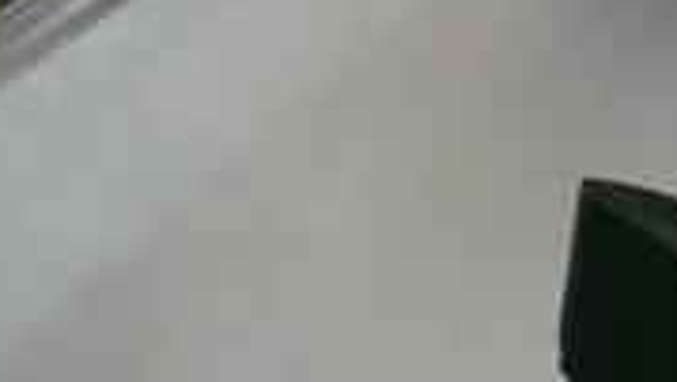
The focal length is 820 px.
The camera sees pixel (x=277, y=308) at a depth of 22 centimeters.
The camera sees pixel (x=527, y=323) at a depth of 24 centimeters.
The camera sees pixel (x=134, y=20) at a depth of 26 centimeters.
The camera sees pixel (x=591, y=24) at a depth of 32 centimeters.
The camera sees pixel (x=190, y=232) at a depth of 23 centimeters.
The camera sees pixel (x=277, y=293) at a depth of 22 centimeters.
